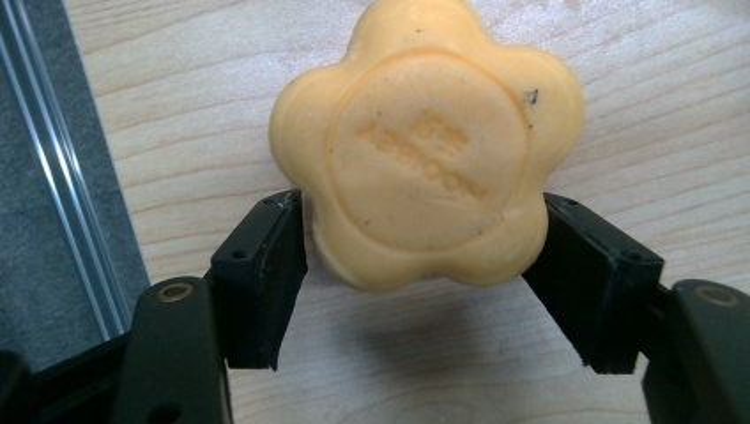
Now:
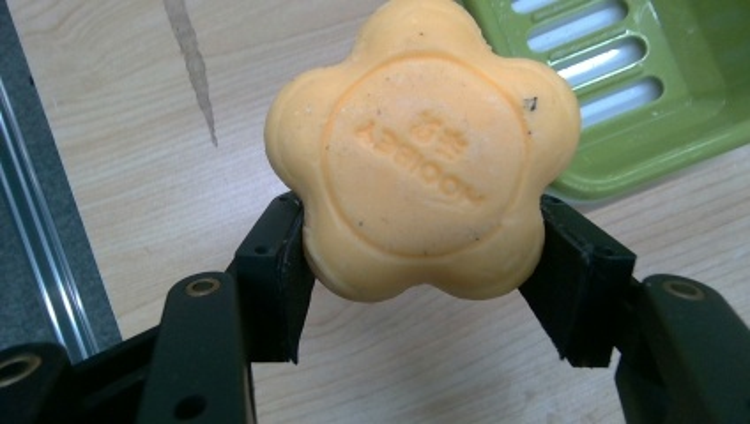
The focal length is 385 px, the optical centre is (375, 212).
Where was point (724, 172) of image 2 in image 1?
out of view
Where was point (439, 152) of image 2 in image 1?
moved
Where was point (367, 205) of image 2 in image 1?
moved
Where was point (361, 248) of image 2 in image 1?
moved
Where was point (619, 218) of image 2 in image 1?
out of view
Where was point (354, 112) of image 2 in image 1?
moved
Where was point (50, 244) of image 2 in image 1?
[38, 80]
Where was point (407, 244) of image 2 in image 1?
moved
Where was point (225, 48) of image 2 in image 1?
out of view
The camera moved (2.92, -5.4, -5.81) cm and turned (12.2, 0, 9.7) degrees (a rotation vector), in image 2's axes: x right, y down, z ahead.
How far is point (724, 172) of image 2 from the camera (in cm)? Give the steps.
Same point in image 1: out of view, so can't triangulate
Depth by eye ≈ 15.5 cm
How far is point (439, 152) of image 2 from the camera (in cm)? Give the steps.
Same point in image 1: it moved, so can't triangulate
Depth by eye ≈ 6.7 cm
